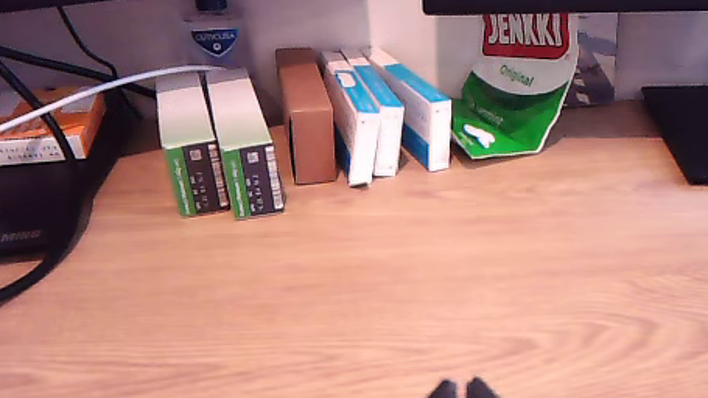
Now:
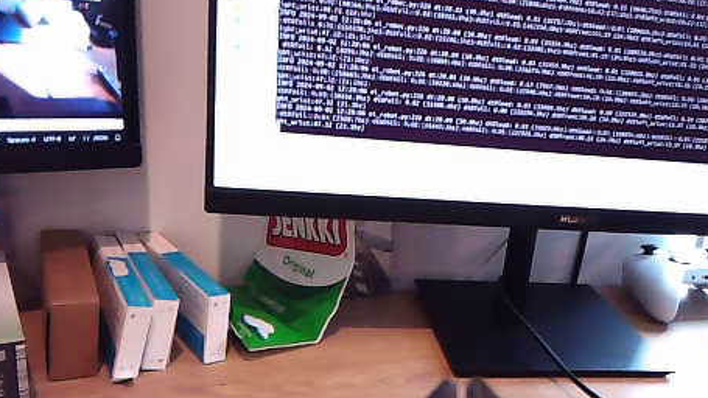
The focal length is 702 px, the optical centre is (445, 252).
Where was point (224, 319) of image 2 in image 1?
[446, 127]
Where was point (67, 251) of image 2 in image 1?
[300, 65]
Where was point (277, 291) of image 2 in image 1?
[495, 102]
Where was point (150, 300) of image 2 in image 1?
[377, 107]
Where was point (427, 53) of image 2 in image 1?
out of view
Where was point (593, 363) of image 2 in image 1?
out of view
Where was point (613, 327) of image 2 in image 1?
out of view
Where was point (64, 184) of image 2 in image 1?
[291, 0]
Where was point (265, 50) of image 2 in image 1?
out of view
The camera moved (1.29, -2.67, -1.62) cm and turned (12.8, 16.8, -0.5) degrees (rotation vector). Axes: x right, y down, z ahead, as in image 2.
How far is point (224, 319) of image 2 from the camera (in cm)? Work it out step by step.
Same point in image 1: (446, 127)
Lens distortion: small
With the camera's turn undone = (446, 127) rotated by (-12.8, -16.8, 0.5) degrees = (235, 283)
Disparity in y = 283 − 319 = -36 px
Pixels from centre = 283 − 252 = 31 px
Depth = (focal length × move down − pixels from centre × move ahead) / disparity = (702 × (-2.67) − 31 × (-1.62)) / (-36) = (-1874.34 − (-50.22)) / (-36) = -1824.12 / (-36) = 50.7 cm
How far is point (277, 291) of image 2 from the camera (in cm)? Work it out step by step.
Same point in image 1: (495, 102)
Lens distortion: small
With the camera's turn undone = (495, 102) rotated by (-12.8, -16.8, 0.5) degrees = (287, 260)
Disparity in y = 260 − 291 = -31 px
Pixels from centre = 260 − 252 = 8 px
Depth = (focal length × move down − pixels from centre × move ahead) / disparity = (702 × (-2.67) − 8 × (-1.62)) / (-31) = (-1874.34 − (-12.96)) / (-31) = -1861.38 / (-31) = 60.0 cm
